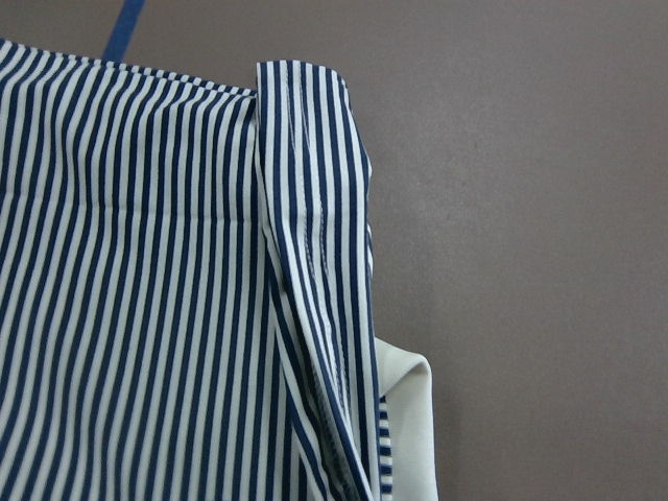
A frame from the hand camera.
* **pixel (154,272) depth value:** 20.1 cm
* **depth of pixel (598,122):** 26.7 cm
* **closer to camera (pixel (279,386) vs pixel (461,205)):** Pixel (279,386)
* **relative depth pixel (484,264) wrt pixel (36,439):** 5.1 cm
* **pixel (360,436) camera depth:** 18.1 cm
